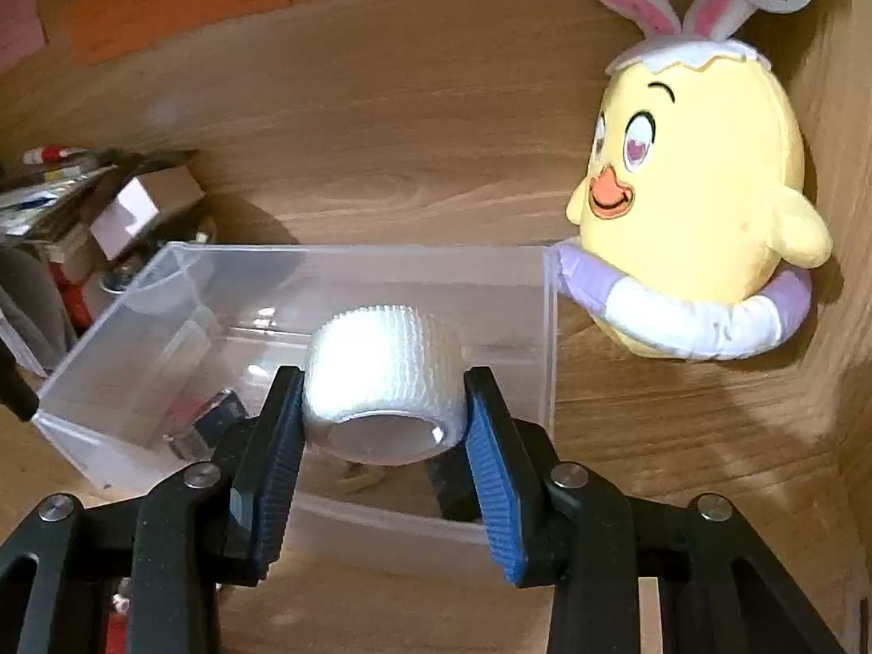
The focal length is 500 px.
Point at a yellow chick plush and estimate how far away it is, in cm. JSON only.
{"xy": [689, 207], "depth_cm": 19.1}
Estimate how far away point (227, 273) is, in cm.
32.9
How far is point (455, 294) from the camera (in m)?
0.287
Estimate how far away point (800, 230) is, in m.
0.135
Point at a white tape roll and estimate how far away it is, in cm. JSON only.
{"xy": [386, 370], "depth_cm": 10.2}
